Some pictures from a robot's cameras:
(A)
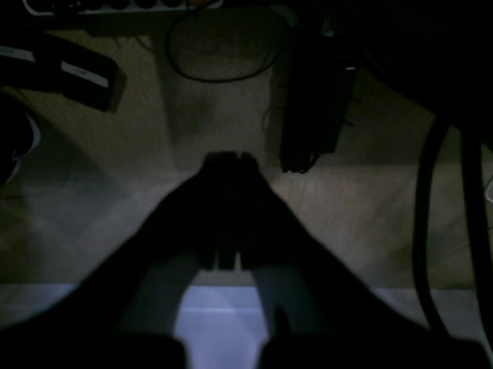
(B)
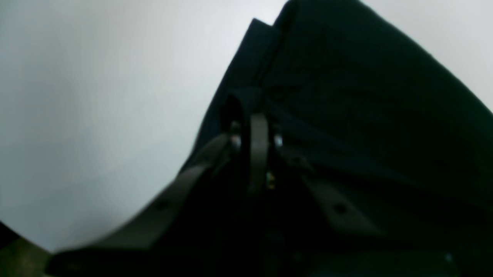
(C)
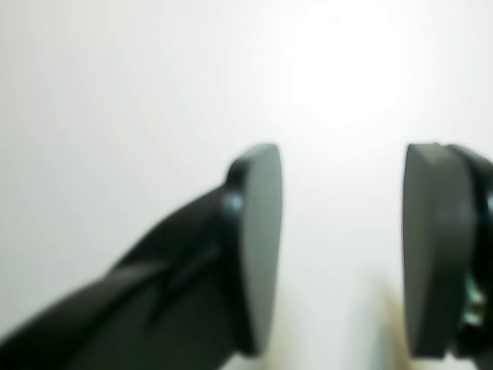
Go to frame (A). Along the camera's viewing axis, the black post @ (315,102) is 63 centimetres out.
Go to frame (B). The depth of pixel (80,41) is 13 centimetres.
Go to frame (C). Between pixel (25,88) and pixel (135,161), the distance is 5 centimetres.
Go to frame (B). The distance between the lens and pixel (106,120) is 14 centimetres.
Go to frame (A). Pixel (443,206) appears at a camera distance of 89 centimetres.
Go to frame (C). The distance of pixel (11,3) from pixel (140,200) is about 9 centimetres.
